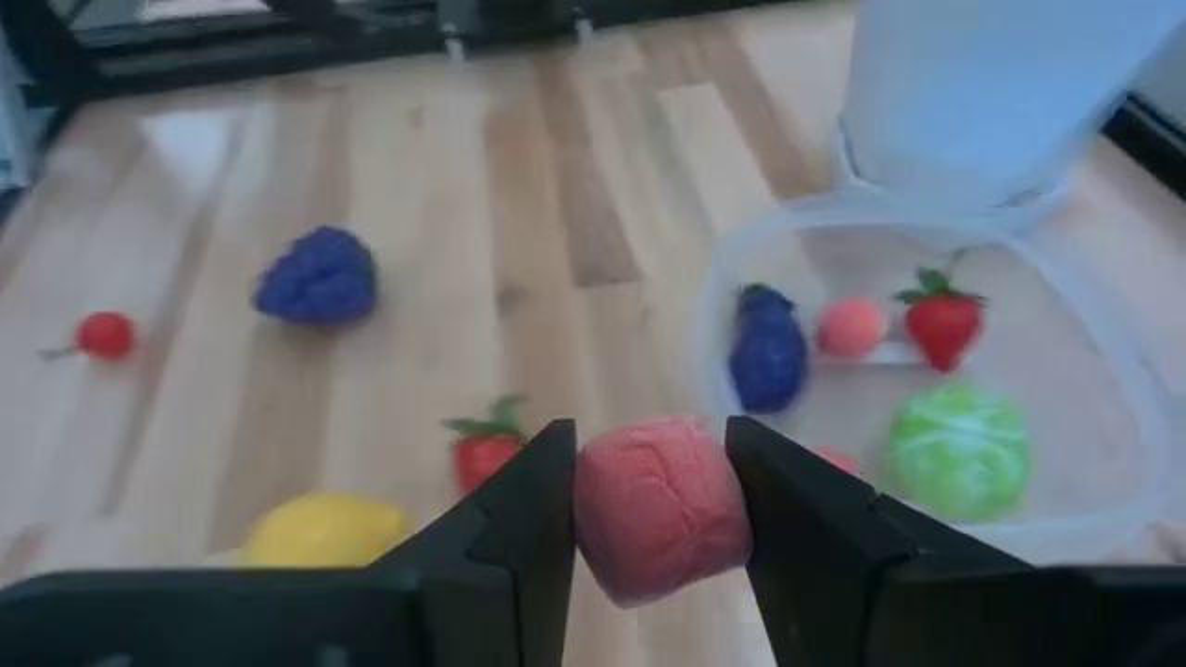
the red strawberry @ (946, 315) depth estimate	269 mm.
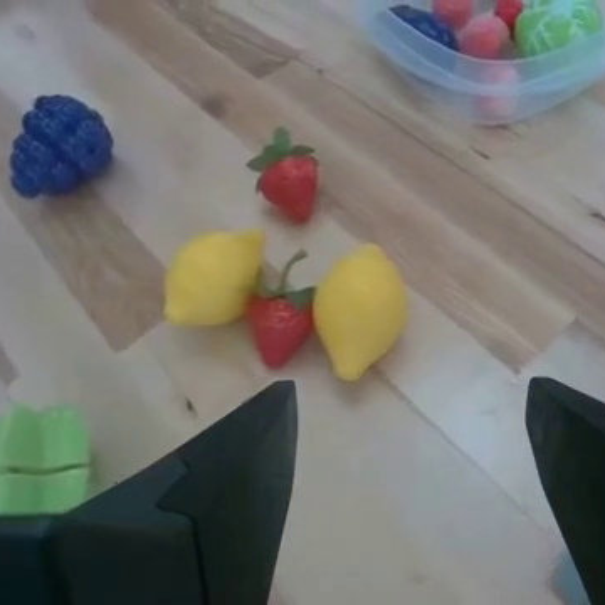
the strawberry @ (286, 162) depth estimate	294 mm.
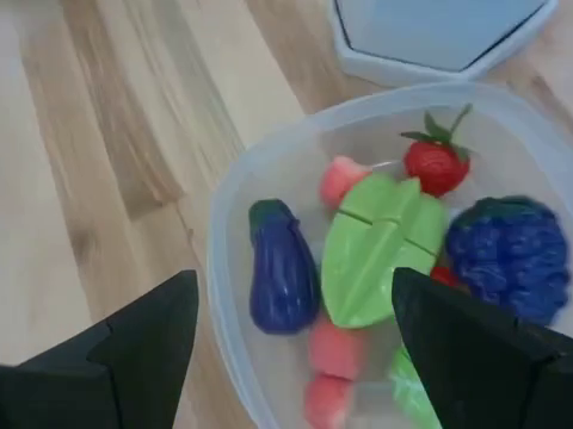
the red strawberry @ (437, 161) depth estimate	189 mm.
